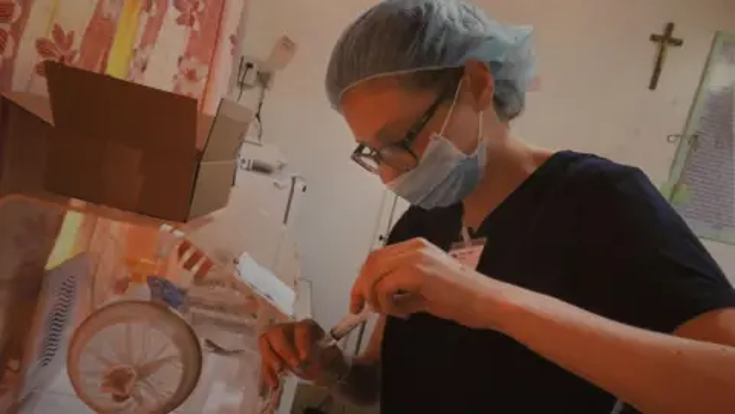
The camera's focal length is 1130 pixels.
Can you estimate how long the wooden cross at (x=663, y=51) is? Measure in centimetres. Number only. 17.4
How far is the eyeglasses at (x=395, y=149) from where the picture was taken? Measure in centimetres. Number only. 126.1
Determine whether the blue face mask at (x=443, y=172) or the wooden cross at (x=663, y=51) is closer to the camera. blue face mask
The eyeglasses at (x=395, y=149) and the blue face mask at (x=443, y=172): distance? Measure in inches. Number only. 2.3
